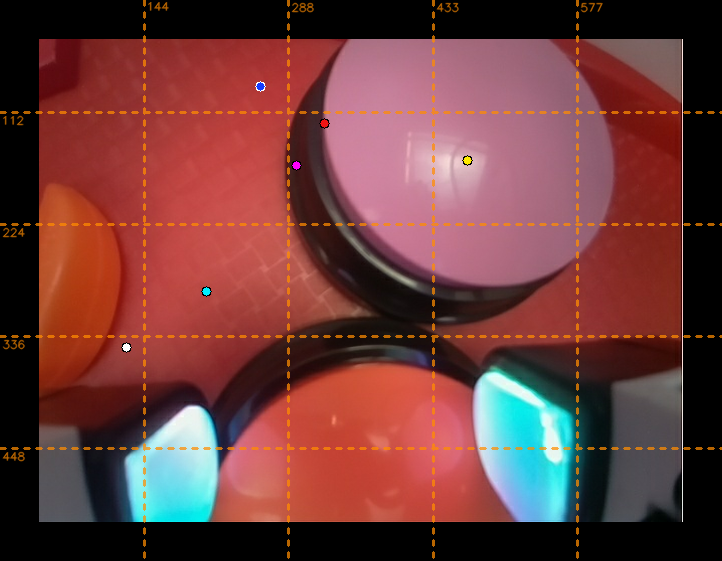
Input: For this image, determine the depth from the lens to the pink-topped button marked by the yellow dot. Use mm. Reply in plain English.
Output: In camera coordinates, the pink-topped button marked by the yellow dot has a depth of 67 mm.
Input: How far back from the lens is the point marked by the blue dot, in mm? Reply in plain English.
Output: From where the picture was taken, the point marked by the blue dot is about 100 mm away.
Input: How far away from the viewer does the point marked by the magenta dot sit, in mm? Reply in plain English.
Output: Judging by eye, the point marked by the magenta dot is 86 mm from the camera.
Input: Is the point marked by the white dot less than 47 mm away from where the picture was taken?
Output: No
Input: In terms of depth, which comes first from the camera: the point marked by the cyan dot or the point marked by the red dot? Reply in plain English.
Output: For the point marked by the cyan dot versus the point marked by the red dot, closer to the camera is the point marked by the red dot.
